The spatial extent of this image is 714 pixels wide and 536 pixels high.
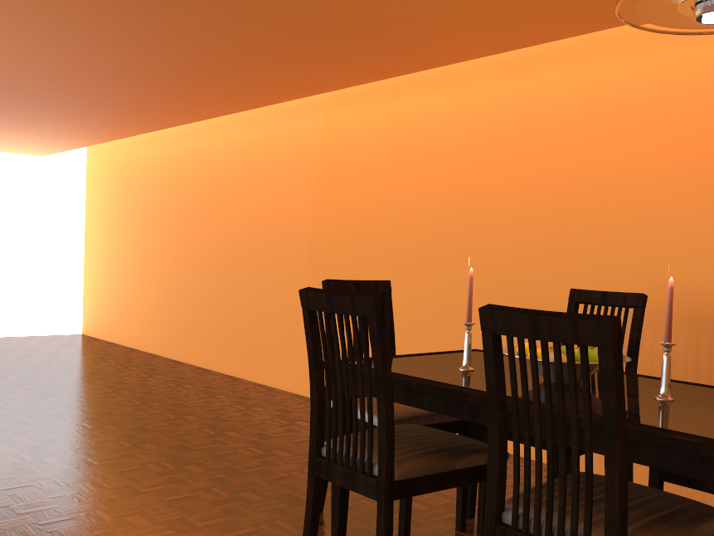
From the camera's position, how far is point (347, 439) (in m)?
1.75

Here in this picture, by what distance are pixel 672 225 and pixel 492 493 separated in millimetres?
1795

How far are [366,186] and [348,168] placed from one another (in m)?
0.20

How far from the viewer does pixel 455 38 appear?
2.77 m

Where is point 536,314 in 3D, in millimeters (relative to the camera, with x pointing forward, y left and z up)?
(1271, -314, -80)

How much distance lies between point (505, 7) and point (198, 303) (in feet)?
12.5

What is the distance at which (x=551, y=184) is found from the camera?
3233mm

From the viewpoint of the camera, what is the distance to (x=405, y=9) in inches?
97.7

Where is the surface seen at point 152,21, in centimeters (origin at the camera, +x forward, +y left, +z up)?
(276, 75, 91)

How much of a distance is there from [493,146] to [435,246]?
1.94ft

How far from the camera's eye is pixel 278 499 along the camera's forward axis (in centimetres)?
264

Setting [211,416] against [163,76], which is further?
[211,416]

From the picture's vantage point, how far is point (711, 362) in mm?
2673

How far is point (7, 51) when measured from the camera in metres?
3.30

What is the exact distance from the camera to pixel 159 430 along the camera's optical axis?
3598mm

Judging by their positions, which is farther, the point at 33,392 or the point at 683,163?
the point at 33,392

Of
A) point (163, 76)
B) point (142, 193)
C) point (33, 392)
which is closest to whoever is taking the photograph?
point (163, 76)

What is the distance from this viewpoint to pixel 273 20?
2.67 m

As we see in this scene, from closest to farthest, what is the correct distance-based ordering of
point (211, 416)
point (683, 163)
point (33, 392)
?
point (683, 163) < point (211, 416) < point (33, 392)

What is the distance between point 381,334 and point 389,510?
40 cm

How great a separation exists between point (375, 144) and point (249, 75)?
2.93ft

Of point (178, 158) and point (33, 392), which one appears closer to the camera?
point (33, 392)

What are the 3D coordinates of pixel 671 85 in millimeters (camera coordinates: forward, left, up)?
(2821, -1215, 707)
